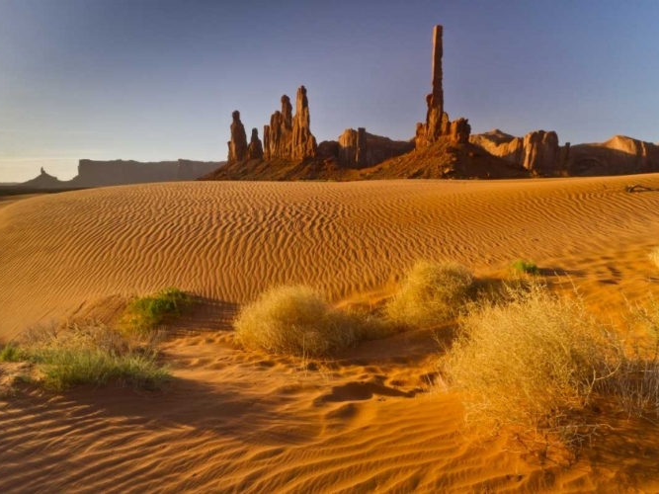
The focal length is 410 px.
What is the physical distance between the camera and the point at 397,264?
32.9 ft

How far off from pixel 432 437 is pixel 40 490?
2.56 meters

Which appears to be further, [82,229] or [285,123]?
[285,123]

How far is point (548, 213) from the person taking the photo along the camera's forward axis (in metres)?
13.2

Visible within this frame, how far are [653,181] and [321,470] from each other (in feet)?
65.1

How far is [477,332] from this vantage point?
3664mm

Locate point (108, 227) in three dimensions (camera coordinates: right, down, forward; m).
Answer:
(-7.32, -0.64, 13.42)

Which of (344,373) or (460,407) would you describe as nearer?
(460,407)

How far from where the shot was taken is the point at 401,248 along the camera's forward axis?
10.9 m

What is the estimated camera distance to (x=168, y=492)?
2.52 metres

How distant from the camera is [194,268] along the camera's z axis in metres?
10.5

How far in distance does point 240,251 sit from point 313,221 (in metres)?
3.02

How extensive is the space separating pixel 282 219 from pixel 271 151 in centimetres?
6738

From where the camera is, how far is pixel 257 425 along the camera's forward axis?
3355 millimetres

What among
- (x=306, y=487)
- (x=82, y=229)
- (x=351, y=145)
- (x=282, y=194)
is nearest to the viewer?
(x=306, y=487)

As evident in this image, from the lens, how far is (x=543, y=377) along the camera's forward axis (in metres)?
2.70

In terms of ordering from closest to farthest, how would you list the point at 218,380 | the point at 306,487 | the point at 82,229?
1. the point at 306,487
2. the point at 218,380
3. the point at 82,229

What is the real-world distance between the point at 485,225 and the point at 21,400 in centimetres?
1175

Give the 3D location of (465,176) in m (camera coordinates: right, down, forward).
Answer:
(14.00, -7.27, 42.03)

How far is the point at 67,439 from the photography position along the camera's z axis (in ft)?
9.71

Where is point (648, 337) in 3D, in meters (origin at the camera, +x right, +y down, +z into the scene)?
(3.32, 0.94, 4.28)

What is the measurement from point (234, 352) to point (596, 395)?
482cm

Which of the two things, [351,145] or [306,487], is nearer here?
[306,487]
